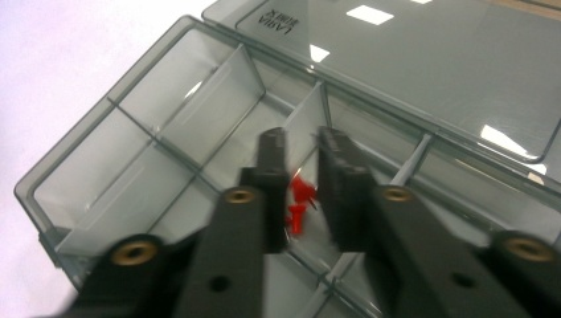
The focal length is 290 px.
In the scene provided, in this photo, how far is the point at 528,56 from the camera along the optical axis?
0.491 ft

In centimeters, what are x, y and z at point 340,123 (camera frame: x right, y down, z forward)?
(3.3, -1.9, 15.8)

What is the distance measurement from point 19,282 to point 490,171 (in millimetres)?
263

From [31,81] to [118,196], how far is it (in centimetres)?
20.1

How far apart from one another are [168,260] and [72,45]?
0.281 metres

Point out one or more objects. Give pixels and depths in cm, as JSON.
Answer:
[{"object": "open box", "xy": [132, 142], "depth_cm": 17.9}, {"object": "red pins", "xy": [298, 202], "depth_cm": 14.3}, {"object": "dividers", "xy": [232, 105], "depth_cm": 16.0}]

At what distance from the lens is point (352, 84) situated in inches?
6.63

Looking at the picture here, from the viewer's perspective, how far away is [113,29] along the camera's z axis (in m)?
0.248

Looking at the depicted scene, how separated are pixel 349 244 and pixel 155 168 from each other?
102mm

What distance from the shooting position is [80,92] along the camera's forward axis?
226mm

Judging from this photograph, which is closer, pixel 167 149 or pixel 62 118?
pixel 167 149

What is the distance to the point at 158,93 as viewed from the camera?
17.4cm

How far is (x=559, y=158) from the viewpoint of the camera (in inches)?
5.04

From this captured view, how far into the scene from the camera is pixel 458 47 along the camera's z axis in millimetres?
162

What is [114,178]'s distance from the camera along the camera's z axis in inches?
7.11

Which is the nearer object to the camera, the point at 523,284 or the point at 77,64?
the point at 523,284

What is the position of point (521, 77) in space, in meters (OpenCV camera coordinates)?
(0.124, -0.041, 0.146)

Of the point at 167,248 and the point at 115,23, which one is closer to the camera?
the point at 167,248
